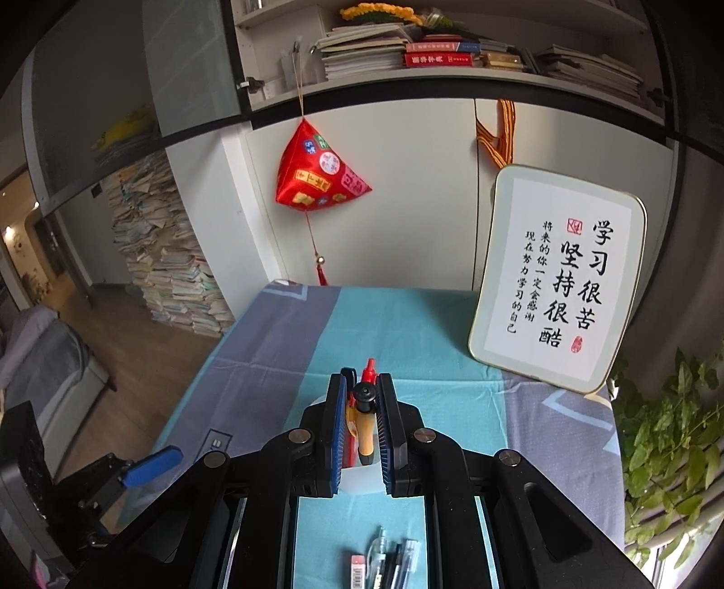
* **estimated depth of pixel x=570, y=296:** 0.247 metres
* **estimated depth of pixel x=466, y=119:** 0.413 metres
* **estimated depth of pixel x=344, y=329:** 0.416 metres
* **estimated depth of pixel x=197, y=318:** 1.216 metres
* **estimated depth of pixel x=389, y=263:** 0.684 metres
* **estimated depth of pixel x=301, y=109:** 0.465 metres
